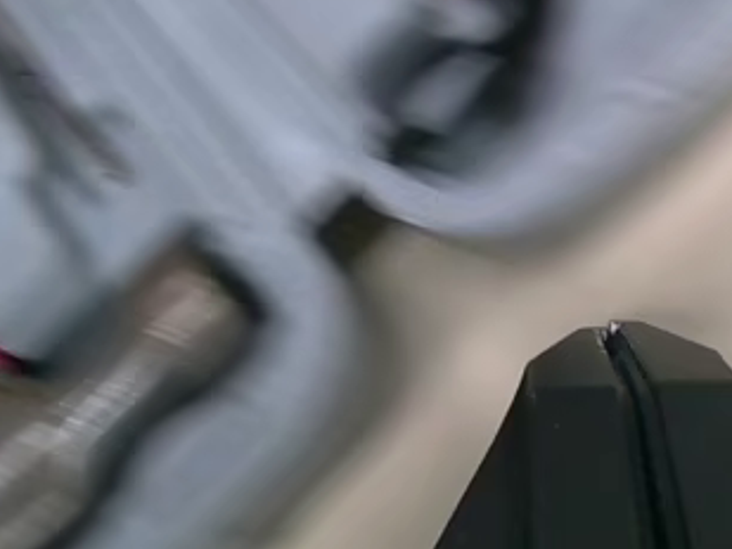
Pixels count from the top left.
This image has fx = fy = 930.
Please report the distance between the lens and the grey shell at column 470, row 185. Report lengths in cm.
10.1 centimetres.
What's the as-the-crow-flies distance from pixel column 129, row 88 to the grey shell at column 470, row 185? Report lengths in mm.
49 millimetres.
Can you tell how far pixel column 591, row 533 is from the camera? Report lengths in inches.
2.4 inches.
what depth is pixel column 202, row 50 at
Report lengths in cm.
12.1 centimetres.
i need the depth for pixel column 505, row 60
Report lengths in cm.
10.7 centimetres.
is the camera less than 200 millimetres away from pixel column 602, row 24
Yes.
